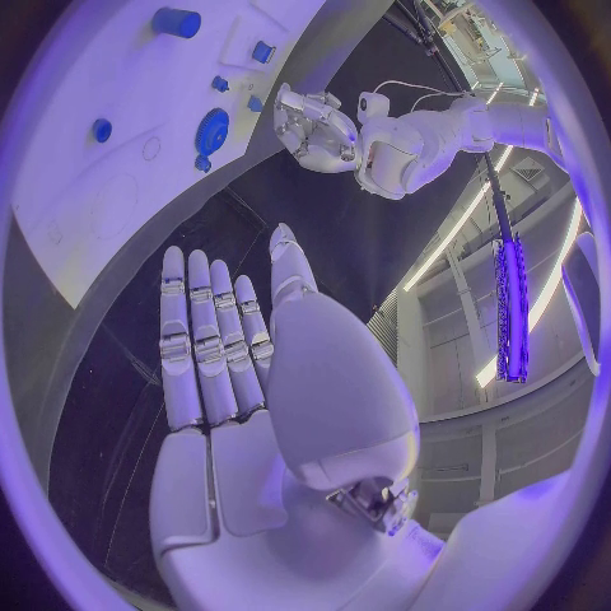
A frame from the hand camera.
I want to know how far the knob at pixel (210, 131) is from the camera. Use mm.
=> 166
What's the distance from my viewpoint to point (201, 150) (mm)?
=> 178
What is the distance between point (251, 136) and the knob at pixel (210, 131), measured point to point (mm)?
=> 179
